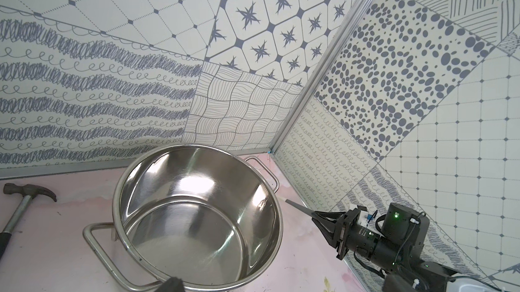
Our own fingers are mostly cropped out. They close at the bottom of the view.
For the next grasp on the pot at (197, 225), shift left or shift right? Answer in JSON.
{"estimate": "left"}
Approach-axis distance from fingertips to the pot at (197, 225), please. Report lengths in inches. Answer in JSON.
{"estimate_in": 12.3}
